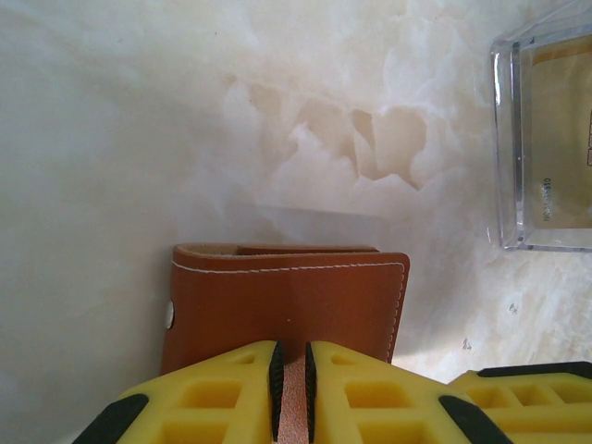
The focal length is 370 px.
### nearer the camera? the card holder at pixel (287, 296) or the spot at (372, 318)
The card holder at pixel (287, 296).

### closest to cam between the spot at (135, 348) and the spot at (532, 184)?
The spot at (135, 348).

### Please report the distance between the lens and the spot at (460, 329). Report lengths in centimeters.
About 18.6 cm.

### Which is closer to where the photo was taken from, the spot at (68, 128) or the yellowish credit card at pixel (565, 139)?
The spot at (68, 128).

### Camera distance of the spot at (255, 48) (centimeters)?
About 8.9 cm.

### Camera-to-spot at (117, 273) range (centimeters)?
About 8.1 cm.

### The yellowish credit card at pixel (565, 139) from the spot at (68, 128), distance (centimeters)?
About 19.6 cm.

